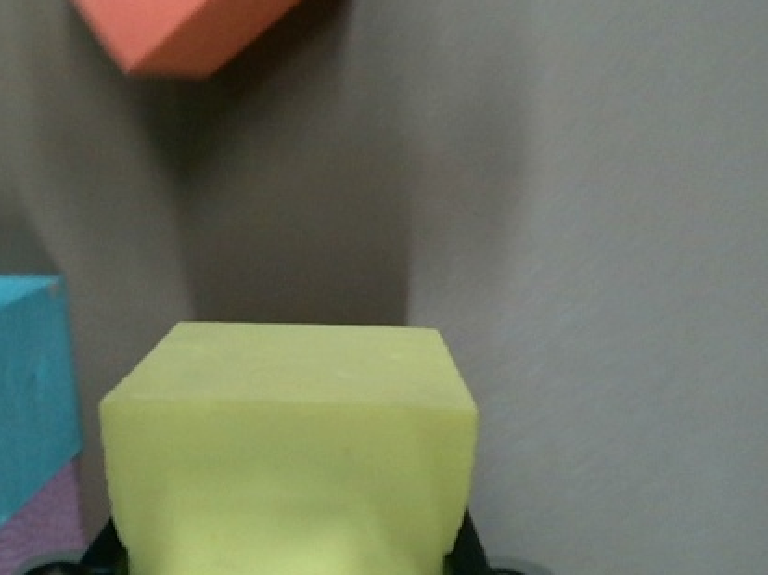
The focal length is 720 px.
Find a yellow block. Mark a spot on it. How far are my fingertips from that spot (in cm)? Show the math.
Where the fingertips would meet: pixel (298, 539), depth ≈ 16.4 cm
Yellow block: pixel (290, 462), depth ≈ 12.2 cm
Forward = object depth - fingertip depth = 12.2 - 16.4 = -4.2 cm
Right of the fingertips ≈ 0.1 cm
Down from the fingertips ≈ -2.9 cm
Total distance = √(forward² + right² + down²) = √((-4.2)² + 0.1² + (-2.9)²) = 5.1 cm
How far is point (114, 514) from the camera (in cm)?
12.6
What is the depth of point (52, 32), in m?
0.219
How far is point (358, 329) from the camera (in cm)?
17.8
